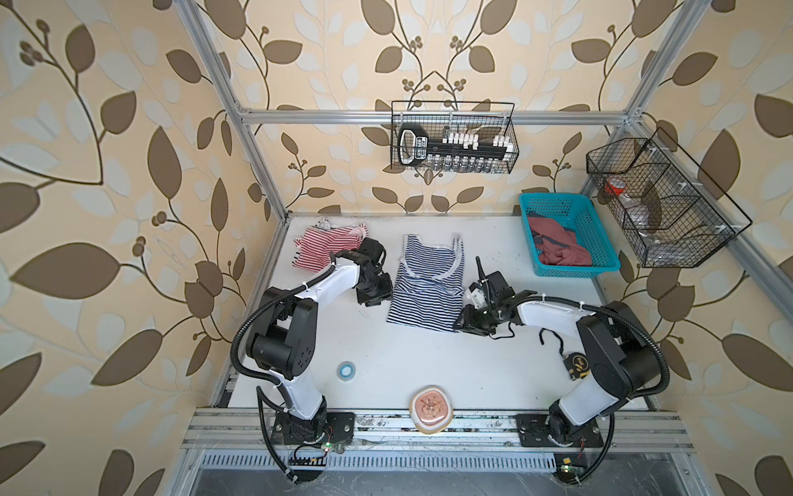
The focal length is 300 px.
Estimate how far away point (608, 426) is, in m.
0.712
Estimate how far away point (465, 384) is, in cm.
82.7
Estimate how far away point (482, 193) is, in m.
1.189
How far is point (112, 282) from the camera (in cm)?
56.5
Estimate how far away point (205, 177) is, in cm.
82.1
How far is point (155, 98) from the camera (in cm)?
66.2
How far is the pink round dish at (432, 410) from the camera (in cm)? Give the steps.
Opposite edges: (409, 410), (454, 410)
Real size ≈ 11.1 cm
Size in pixels = 454 - 409 = 45 px
Distance = focal length · real size / size in pixels = 300 · 11.1 / 45 = 74.0 cm
